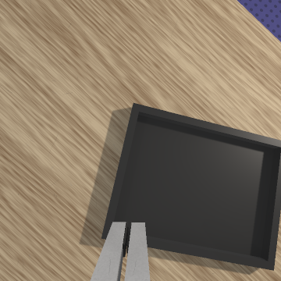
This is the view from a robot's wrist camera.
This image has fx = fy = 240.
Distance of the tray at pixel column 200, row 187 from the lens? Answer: Approximately 9.2 inches.
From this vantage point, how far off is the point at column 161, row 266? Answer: Approximately 8.8 inches.
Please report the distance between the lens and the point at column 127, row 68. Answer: Approximately 9.7 inches.
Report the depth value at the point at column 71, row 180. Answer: Approximately 8.8 inches.
